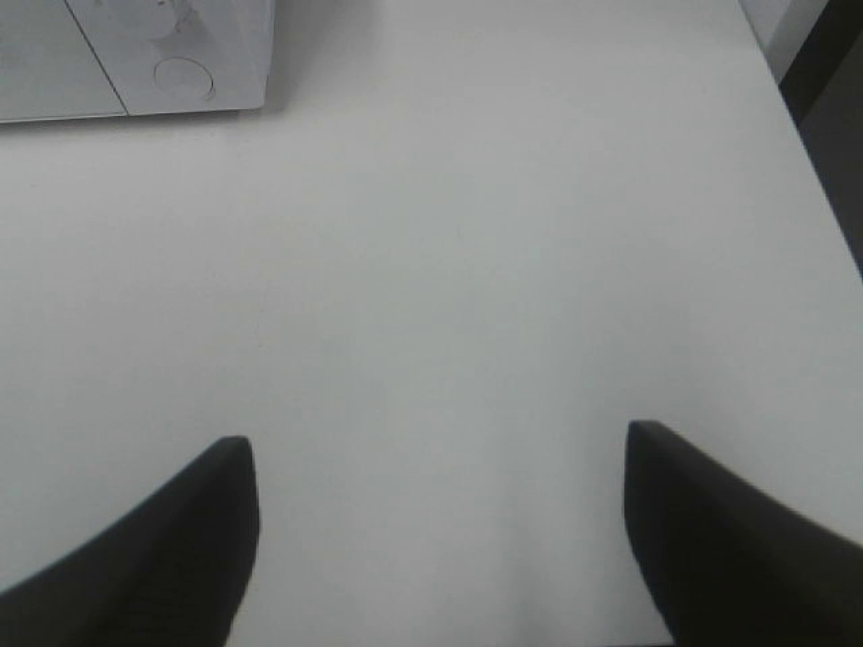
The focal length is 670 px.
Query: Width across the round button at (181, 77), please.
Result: 3.7cm.
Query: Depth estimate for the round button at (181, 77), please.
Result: 44.1cm.
